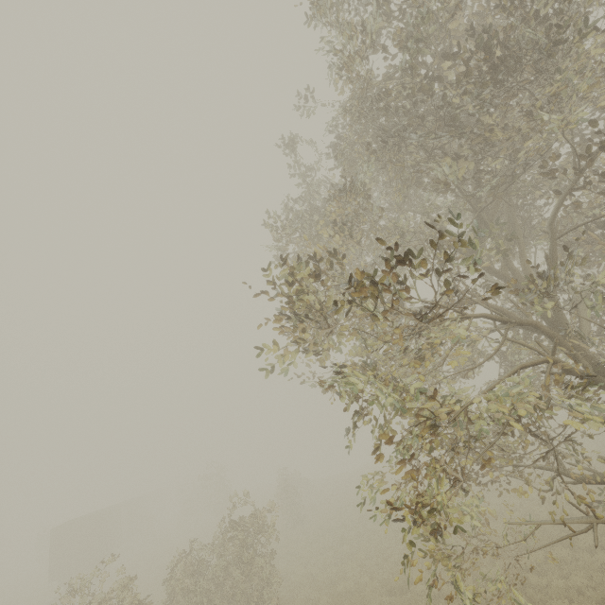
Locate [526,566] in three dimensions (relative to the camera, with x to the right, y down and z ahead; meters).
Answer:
(7.74, 9.14, 10.47)

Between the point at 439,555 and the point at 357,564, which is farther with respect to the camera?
the point at 357,564

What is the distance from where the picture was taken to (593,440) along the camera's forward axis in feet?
66.7

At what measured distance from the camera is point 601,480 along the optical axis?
5480 millimetres

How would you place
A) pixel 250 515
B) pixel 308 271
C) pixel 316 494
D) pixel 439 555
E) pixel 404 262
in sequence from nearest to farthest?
pixel 404 262 → pixel 308 271 → pixel 439 555 → pixel 250 515 → pixel 316 494

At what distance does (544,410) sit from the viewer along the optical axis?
4500mm

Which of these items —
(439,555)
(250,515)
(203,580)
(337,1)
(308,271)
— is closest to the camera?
(308,271)

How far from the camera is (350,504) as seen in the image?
2456 centimetres

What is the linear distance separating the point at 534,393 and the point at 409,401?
1811 millimetres

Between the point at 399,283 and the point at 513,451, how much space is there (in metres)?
6.97

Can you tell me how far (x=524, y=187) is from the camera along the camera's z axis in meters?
7.50

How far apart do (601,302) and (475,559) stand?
188 inches

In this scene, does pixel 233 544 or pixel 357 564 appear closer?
pixel 233 544

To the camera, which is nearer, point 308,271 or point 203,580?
point 308,271

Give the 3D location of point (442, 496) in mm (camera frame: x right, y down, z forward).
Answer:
(1909, 2641, 4113)

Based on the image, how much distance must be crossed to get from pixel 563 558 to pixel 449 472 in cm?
1099

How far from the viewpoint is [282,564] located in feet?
53.6

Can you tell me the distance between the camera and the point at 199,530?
34812 mm

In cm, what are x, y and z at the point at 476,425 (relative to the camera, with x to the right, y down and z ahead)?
(233, 165, 404)

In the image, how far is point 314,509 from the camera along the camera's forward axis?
26672 mm

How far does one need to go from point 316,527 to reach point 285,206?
23.3 metres

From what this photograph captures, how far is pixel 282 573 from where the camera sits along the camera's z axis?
15727mm

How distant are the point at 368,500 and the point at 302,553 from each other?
8.52 meters
